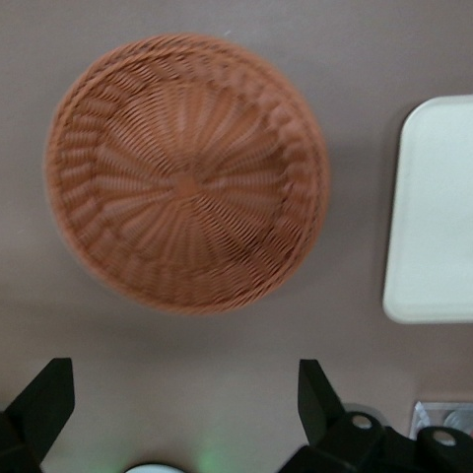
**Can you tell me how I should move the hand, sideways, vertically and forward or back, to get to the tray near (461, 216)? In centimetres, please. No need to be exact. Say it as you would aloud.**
Right twenty-nine centimetres, then up four centimetres, then forward twenty-eight centimetres.

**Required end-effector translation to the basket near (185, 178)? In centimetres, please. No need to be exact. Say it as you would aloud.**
Left two centimetres, then up eight centimetres, then forward twenty-nine centimetres.

